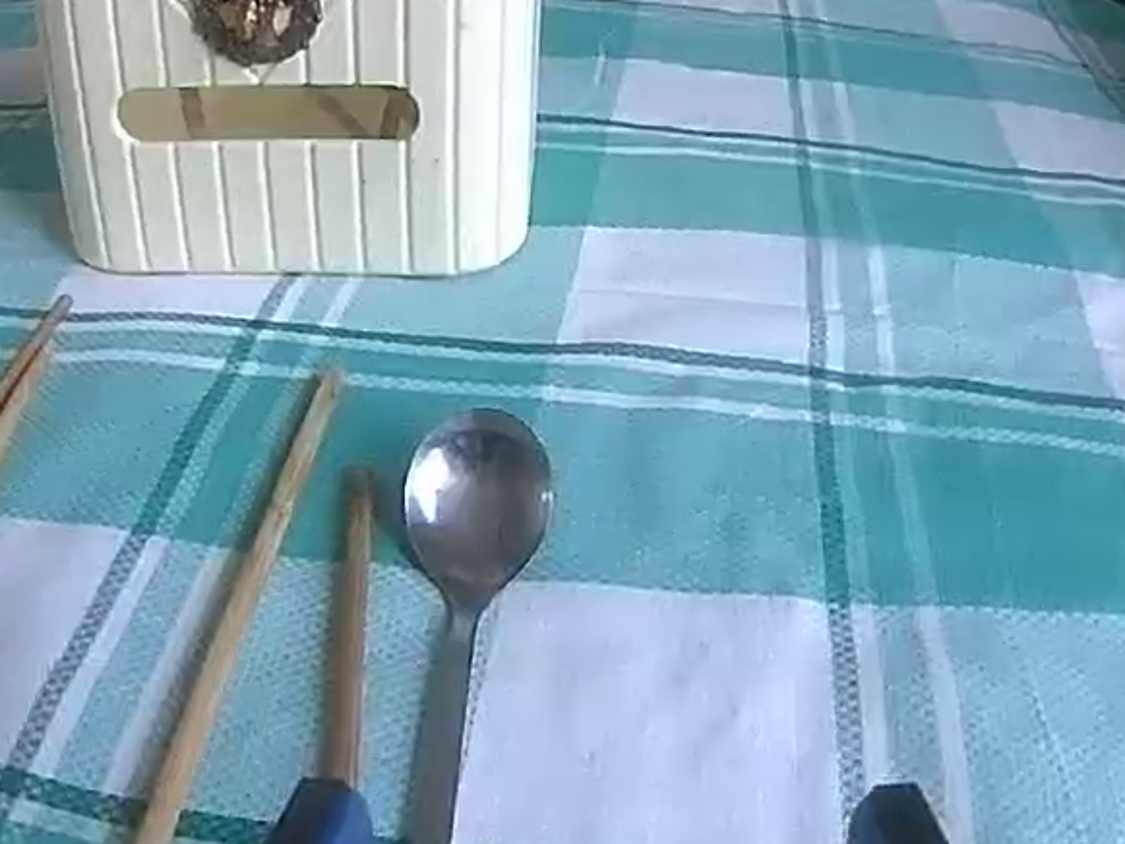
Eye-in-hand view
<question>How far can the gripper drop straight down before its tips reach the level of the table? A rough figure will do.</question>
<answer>Approximately 87 millimeters</answer>
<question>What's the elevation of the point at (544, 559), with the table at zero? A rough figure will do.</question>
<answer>Approximately 0 millimeters</answer>
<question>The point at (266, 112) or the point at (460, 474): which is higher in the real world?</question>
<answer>The point at (266, 112)</answer>
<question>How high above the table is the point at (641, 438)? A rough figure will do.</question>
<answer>Approximately 0 millimeters</answer>
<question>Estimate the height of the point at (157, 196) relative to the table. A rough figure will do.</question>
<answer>Approximately 29 millimeters</answer>
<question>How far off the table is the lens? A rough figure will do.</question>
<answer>Approximately 199 millimeters</answer>
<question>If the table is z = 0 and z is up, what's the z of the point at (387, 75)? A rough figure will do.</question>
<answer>Approximately 70 millimeters</answer>
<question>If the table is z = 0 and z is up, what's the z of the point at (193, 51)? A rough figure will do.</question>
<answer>Approximately 79 millimeters</answer>
